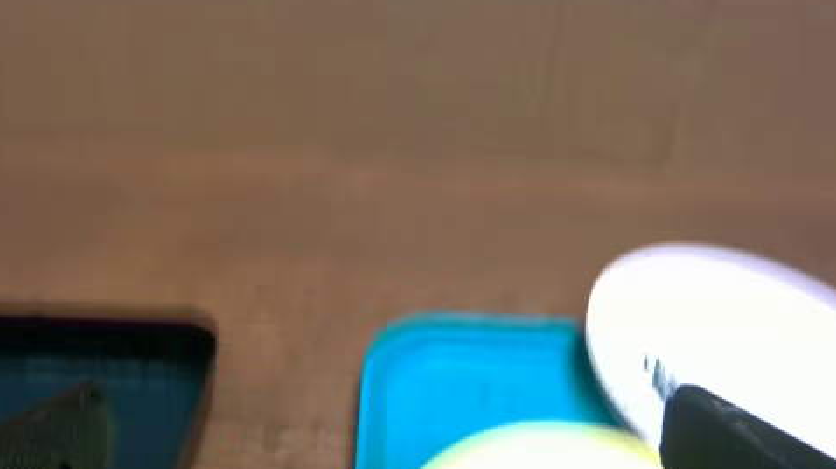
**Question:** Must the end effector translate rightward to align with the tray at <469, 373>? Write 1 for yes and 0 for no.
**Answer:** 1

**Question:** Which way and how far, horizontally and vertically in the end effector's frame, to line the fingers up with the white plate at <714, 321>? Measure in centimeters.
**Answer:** 21.5 cm to the right, then 15.7 cm down

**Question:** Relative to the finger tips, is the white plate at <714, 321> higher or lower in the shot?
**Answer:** higher

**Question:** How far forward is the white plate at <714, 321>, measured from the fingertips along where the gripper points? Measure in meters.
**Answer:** 0.232 m

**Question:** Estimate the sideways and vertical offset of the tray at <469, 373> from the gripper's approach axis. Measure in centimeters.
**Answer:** 4.9 cm to the right, then 16.9 cm down

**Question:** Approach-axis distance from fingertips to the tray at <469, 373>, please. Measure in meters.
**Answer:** 0.196 m

